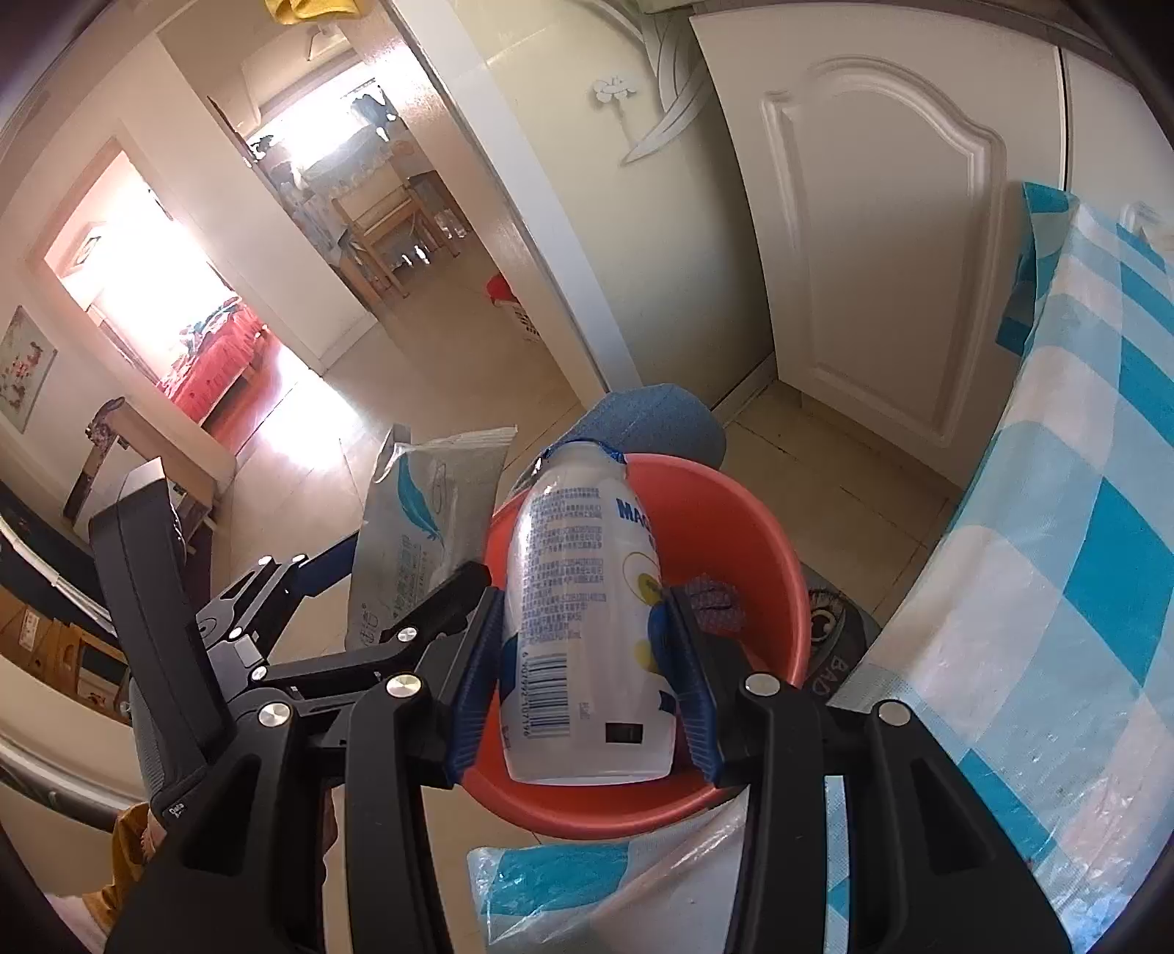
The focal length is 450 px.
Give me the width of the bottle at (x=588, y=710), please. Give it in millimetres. 34mm
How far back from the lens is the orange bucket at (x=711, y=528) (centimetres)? 27.4cm
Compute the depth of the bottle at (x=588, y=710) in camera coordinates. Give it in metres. 0.083m
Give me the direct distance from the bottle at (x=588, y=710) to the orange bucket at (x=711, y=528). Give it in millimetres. 206mm
